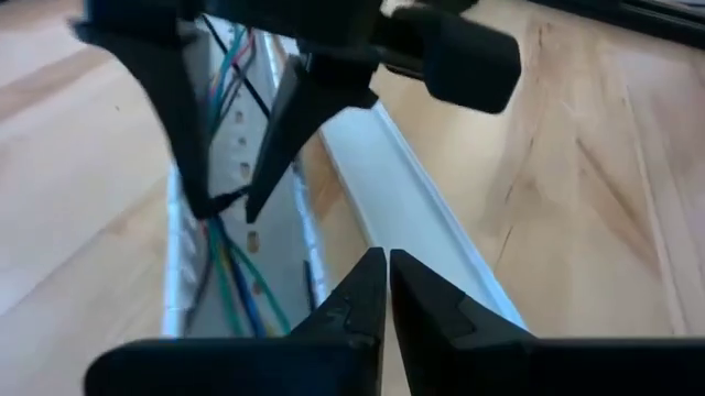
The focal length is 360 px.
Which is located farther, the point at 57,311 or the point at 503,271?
the point at 503,271

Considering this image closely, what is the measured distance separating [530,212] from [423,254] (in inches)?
3.29

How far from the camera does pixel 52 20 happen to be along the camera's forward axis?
29.5 centimetres

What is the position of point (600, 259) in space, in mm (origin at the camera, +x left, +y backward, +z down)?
(-143, -206, 34)

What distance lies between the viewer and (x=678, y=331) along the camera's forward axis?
0.183 meters

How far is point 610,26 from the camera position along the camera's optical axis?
44.9 cm

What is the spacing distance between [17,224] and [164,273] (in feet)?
0.263

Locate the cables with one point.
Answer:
(226,264)

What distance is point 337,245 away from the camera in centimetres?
18.8

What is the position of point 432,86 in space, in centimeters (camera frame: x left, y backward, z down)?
(-2.7, -12.7, -4.1)

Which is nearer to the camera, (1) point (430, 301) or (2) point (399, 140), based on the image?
(1) point (430, 301)

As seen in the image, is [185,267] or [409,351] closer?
[409,351]

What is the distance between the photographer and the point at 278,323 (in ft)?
0.506

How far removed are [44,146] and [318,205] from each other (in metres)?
0.166

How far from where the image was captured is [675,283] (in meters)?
0.202

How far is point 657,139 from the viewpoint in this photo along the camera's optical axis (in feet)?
0.961

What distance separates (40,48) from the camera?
267 millimetres

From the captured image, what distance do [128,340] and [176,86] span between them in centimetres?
10.8
